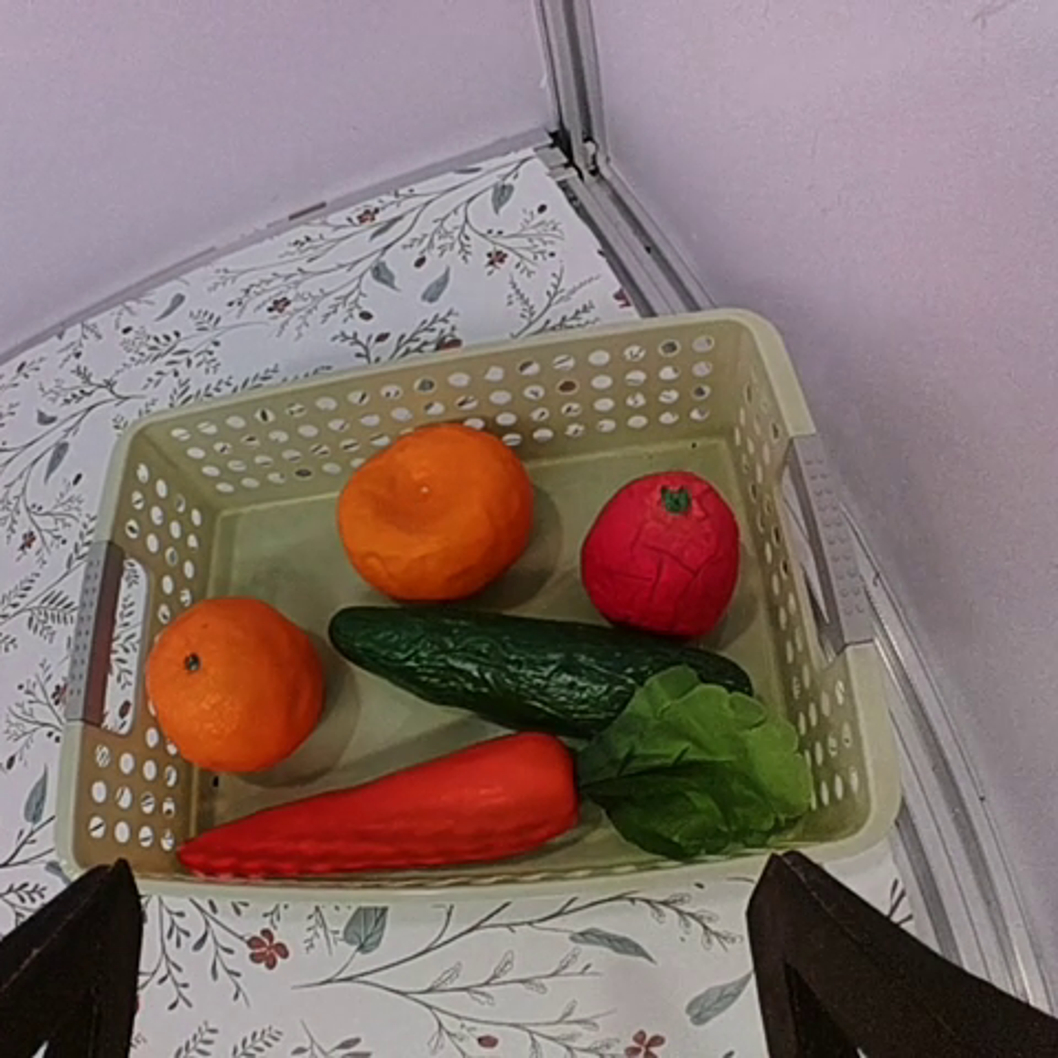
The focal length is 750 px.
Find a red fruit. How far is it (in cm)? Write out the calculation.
Position in the image: (660, 560)
Endpoints: (661, 474), (661, 631)
Apparent size = 631 - 474 = 157 px
Physical size ≈ 5.8 cm
Distance = focal length * physical size / apparent size = 750 * 5.8 / 157 = 27.7 cm
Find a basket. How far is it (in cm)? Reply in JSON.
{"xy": [219, 497], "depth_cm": 37.9}
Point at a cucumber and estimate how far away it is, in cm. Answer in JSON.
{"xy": [556, 677], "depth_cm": 27.3}
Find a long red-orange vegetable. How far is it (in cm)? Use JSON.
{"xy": [483, 803], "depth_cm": 25.7}
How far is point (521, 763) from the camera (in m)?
0.260
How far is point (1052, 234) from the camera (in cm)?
15.2
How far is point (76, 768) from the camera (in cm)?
25.6
